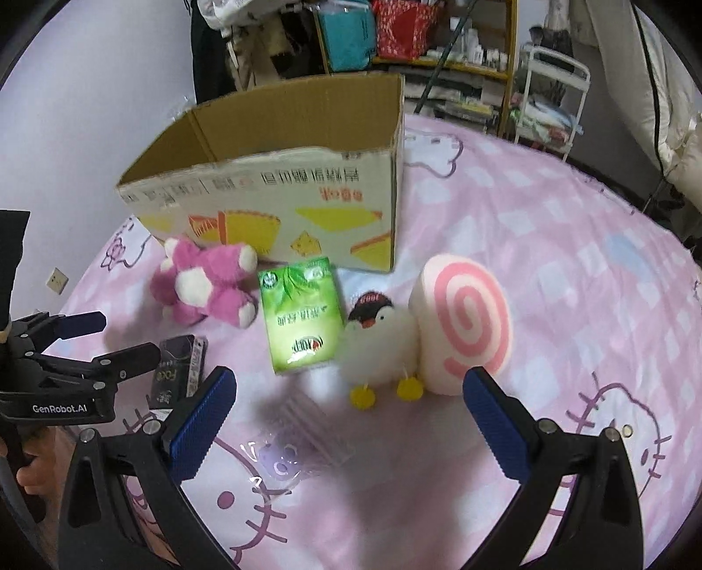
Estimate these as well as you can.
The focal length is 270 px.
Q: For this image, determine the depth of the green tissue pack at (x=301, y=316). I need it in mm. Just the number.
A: 175
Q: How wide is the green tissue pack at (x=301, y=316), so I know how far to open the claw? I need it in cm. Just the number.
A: 5.3
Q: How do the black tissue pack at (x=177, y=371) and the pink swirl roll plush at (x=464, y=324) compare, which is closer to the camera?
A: pink swirl roll plush
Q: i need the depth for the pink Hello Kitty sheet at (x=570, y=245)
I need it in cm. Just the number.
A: 20.5
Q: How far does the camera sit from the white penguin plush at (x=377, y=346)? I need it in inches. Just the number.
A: 6.1
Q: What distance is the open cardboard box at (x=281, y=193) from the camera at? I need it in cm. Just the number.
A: 15.1
